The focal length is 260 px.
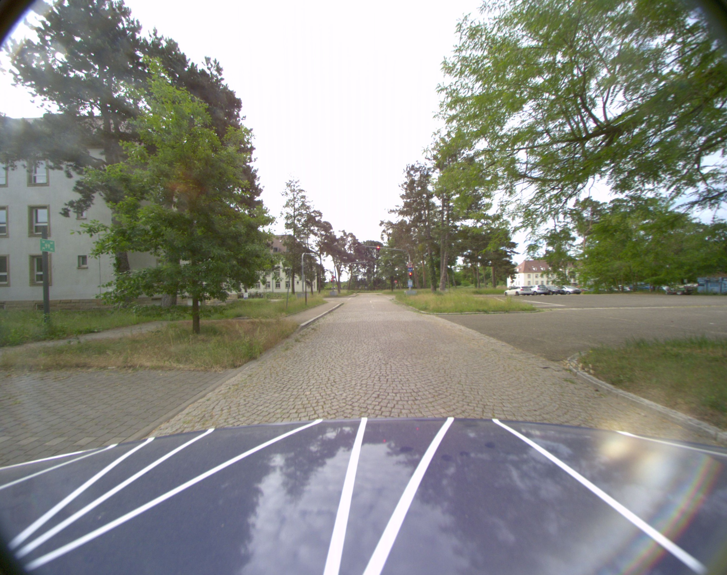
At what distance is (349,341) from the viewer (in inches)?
313

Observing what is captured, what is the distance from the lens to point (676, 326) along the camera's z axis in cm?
979

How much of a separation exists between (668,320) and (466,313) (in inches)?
332

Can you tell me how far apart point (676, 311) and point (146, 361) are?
946 inches

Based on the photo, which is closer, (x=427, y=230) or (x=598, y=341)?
(x=598, y=341)

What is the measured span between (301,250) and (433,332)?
141ft

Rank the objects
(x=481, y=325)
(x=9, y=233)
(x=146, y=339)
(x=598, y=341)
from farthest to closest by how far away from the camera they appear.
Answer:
(x=9, y=233)
(x=481, y=325)
(x=146, y=339)
(x=598, y=341)

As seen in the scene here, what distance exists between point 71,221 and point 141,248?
17.3 m

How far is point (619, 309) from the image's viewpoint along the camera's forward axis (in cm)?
1673

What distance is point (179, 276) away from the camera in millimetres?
6743

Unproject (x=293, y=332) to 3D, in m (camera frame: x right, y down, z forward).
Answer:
(-2.63, 1.56, 9.40)

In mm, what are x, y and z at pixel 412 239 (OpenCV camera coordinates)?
(6218, -6578, 33329)

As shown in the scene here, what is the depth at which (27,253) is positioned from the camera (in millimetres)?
17912

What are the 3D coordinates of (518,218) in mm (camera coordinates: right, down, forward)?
(3814, -1776, 6346)

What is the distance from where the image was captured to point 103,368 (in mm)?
5283

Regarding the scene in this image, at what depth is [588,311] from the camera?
51.1 feet

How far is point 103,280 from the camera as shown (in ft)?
58.6

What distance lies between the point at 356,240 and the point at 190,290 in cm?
7017

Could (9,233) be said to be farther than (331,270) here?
No

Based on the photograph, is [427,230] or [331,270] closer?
[427,230]

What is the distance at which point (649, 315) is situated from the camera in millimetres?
13132

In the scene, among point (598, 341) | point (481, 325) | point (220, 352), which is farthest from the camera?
point (481, 325)

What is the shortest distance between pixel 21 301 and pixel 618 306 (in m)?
42.2
